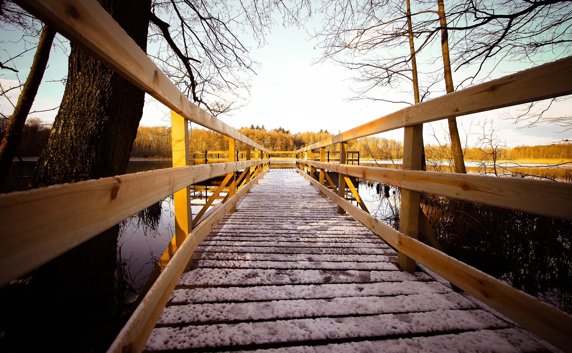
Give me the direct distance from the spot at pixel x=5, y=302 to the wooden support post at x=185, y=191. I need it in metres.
1.11
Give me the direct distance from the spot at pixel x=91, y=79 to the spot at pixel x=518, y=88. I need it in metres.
2.49
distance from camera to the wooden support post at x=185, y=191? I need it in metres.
1.67
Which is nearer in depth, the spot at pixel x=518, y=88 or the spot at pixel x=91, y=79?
spot at pixel x=518, y=88
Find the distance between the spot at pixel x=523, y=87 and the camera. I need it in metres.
1.12
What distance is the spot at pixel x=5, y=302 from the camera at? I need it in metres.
1.45
